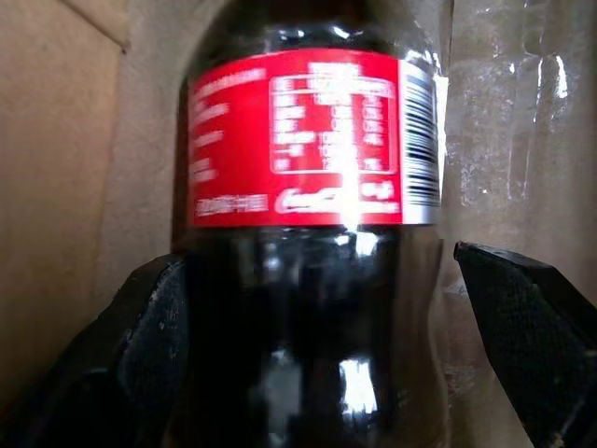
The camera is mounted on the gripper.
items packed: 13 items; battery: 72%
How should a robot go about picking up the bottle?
Grip it gently but firmly around its sides, and avoid squeezing or shaking it.
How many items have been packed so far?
13 items
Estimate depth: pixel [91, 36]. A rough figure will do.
90 mm.
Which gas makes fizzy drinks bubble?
Carbon dioxide
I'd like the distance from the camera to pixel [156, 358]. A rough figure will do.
70 mm.
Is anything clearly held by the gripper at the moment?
It's hard to tell, as a bottle of dark liquid sits between the fingers but a firm grip isn't clear.
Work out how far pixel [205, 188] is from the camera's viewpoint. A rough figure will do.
82 mm.
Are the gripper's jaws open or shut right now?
The gripper is open, with its two dark fingers spread apart.
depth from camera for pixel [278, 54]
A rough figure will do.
72 mm.
